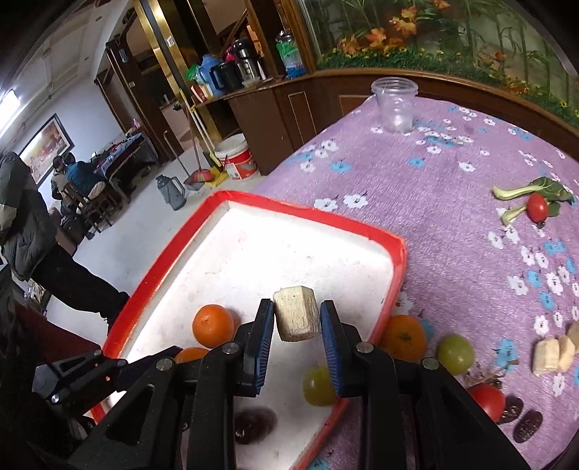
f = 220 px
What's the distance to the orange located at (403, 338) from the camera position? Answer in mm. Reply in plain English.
The depth of the orange located at (403, 338) is 113 mm.
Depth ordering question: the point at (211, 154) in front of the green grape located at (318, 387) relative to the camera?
no
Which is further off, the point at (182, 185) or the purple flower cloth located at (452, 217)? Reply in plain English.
Measured from the camera, the farther of the point at (182, 185) and the purple flower cloth located at (452, 217) is the point at (182, 185).
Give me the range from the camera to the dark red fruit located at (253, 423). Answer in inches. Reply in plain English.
Seen from the camera, the dark red fruit located at (253, 423) lies at a depth of 4.2 in.
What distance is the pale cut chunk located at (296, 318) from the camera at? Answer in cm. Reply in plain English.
The distance from the camera to the pale cut chunk located at (296, 318) is 11.3 cm.
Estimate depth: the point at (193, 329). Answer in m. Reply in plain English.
From where the picture was taken, the point at (193, 329) is about 0.149 m away.
